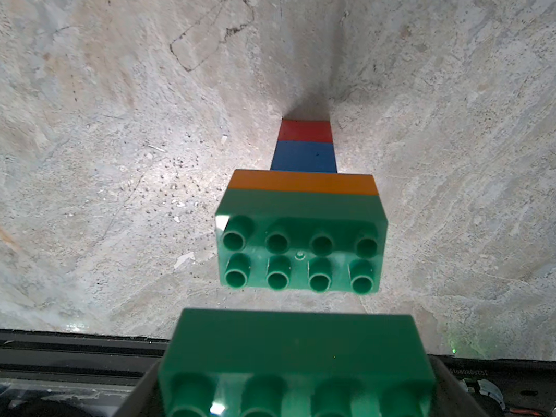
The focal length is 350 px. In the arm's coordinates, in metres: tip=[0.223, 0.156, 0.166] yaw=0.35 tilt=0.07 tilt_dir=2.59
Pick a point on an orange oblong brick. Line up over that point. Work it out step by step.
Orange oblong brick: at (249, 179)
Spot straight below the gripper: (293, 380)
Gap right in the picture ≈ -0.022 m
Gap up in the picture ≈ 0.024 m
Picture right, in the arm's axes = (cos(yaw), sin(yaw)) = (cos(0.35), sin(0.35)) = (0.939, 0.343)
Picture up, in the arm's axes = (-sin(yaw), cos(yaw)) = (-0.343, 0.939)
Move = gap right × picture right + gap up × picture up = -0.022 × (0.939, 0.343) + 0.024 × (-0.343, 0.939) = (-0.029, 0.015) m
Goal = tip + move = (0.223, 0.156) + (-0.029, 0.015) = (0.194, 0.171) m
Distance to move = √((-0.029)² + 0.015²) = 0.033 m
Lined up before the move (within 0.02 m)? 0.033 ≥ 0.02, so no
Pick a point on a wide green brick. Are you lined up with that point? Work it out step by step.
Wide green brick: at (304, 240)
Spot straight below the gripper: (293, 380)
Gap right in the picture ≈ 0.003 m
Gap up in the picture ≈ 0.013 m
Picture right, in the arm's axes = (cos(yaw), sin(yaw)) = (cos(0.35), sin(0.35)) = (0.939, 0.343)
Picture up, in the arm's axes = (-sin(yaw), cos(yaw)) = (-0.343, 0.939)
Move = gap right × picture right + gap up × picture up = 0.003 × (0.939, 0.343) + 0.013 × (-0.343, 0.939) = (-0.002, 0.013) m
Goal = tip + move = (0.223, 0.156) + (-0.002, 0.013) = (0.221, 0.169) m
Distance to move = √((-0.002)² + 0.013²) = 0.013 m
Lined up (within 0.02 m)? 0.013 < 0.02, so yes
